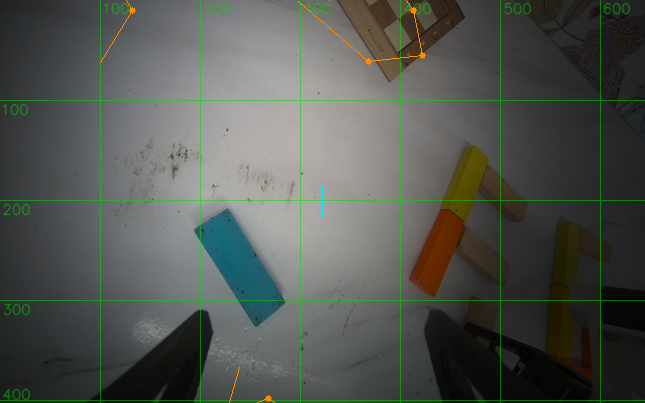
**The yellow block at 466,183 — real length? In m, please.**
Measured along its longest side, the yellow block at 466,183 is about 0.089 m.

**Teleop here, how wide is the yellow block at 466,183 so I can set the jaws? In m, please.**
The span of the yellow block at 466,183 from edge to edge is 0.034 m.

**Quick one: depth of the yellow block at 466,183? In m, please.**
The yellow block at 466,183 has a depth from the camera of 0.273 m.

